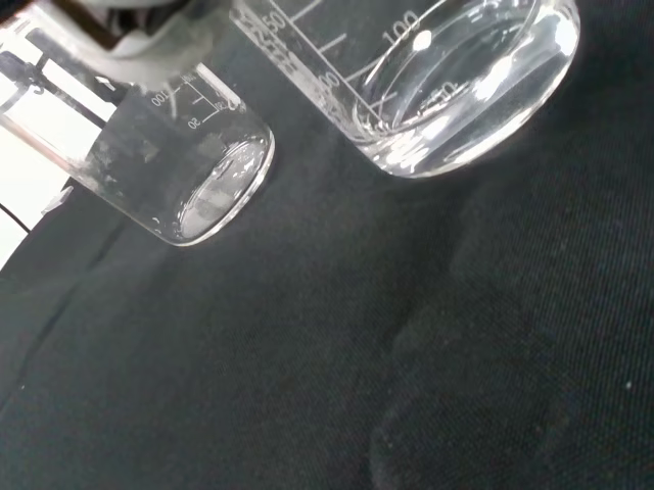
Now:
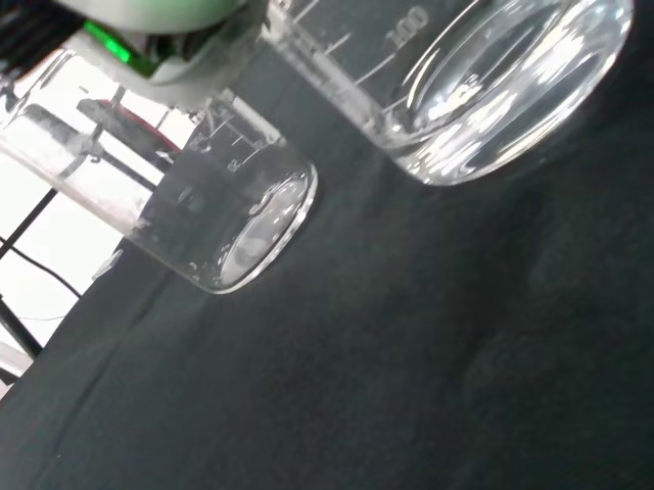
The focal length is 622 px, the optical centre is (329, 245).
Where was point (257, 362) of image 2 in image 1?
[218, 314]
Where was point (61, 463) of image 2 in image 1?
[26, 394]
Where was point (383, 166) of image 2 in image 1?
[338, 142]
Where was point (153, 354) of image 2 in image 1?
[115, 298]
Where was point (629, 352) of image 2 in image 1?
[515, 331]
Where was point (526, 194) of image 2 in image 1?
[454, 190]
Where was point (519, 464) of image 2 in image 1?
[430, 410]
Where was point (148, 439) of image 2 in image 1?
[115, 376]
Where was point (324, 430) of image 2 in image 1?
[279, 376]
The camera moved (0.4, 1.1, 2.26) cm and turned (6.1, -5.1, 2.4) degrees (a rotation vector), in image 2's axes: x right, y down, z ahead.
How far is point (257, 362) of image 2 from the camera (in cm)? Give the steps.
In image 1: (218, 314)
Lens distortion: small
Corrected for the turn = (218, 314) rotated by (-6.1, 5.1, -2.4) degrees = (277, 384)
Disparity in y = 384 - 362 = 22 px
Pixels from centre = 384 - 245 = 139 px
Depth = (focal length * move down - pixels from centre * move ahead) / disparity = (622 * 1.1 - 139 * 2.26) / 22 = (684.2 - 314.14) / 22 = 370.06 / 22 = 16.8 cm
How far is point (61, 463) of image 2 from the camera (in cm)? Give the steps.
In image 1: (26, 394)
Lens distortion: small
Corrected for the turn = (26, 394) rotated by (-6.1, 5.1, -2.4) degrees = (91, 470)
Disparity in x = 91 - 61 = 30 px
Pixels from centre = 91 - 329 = -238 px
Depth = (focal length * move right - pixels from centre * move ahead) / disparity = (622 * 0.4 - (-238) * 2.26) / 30 = (248.8 - (-537.88)) / 30 = 786.68 / 30 = 26.2 cm
